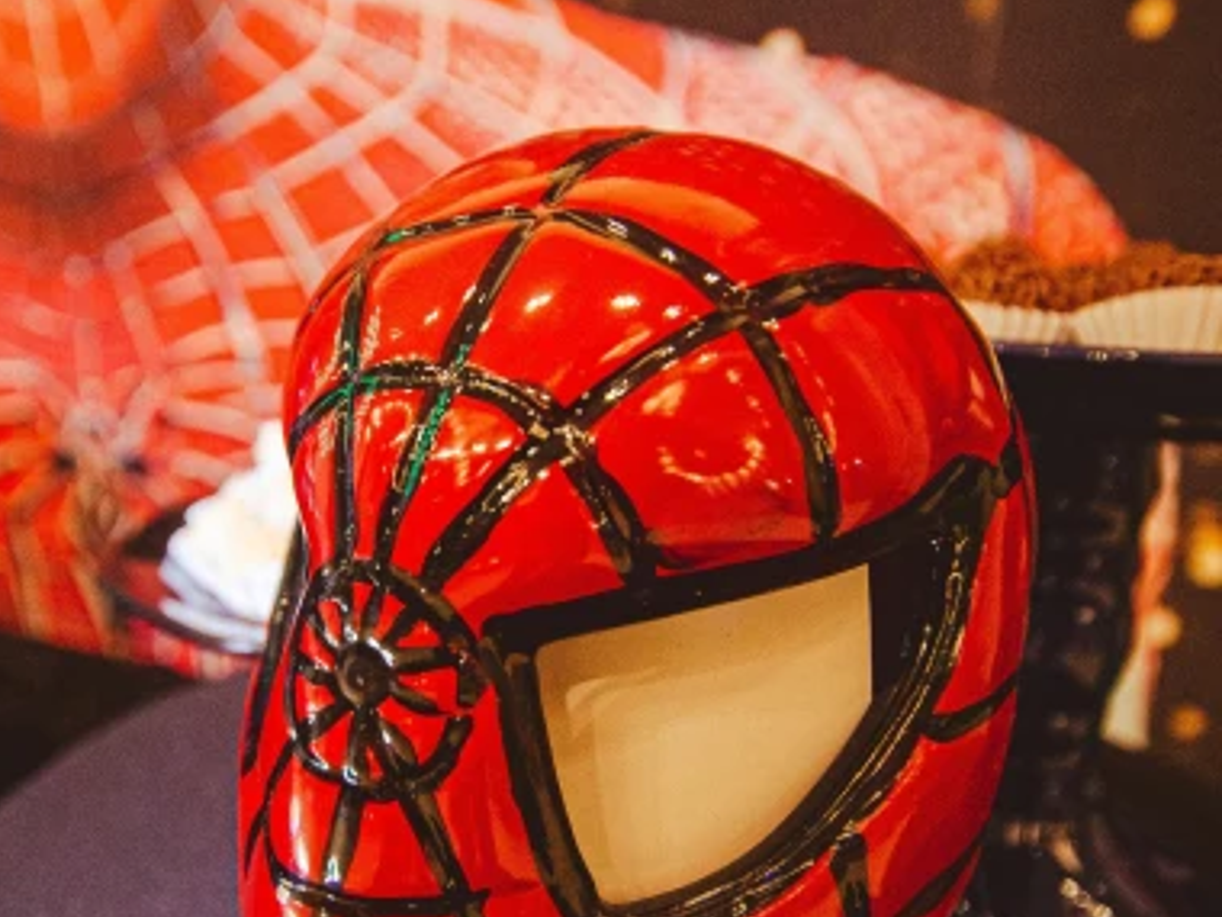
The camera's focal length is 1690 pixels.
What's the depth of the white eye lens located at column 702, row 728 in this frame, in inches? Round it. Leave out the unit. 10
